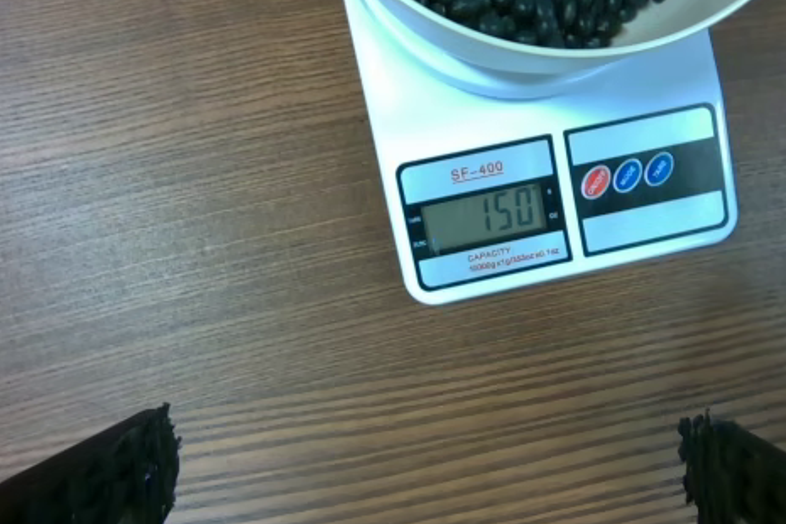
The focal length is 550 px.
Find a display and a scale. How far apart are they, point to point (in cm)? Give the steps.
Display: at (494, 215), depth ≈ 23.6 cm
Scale: at (556, 174), depth ≈ 23.5 cm
Difference in the image plane ≈ 3.2 cm
Depth difference = 23.6 - 23.5 = 0.1 cm
Total distance = sqrt(difference in the image plane^2 + depth difference^2) = sqrt(3.2^2 + 0.1^2) = 3.2 cm
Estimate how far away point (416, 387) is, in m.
0.25
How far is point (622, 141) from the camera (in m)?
0.24
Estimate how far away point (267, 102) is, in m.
0.25
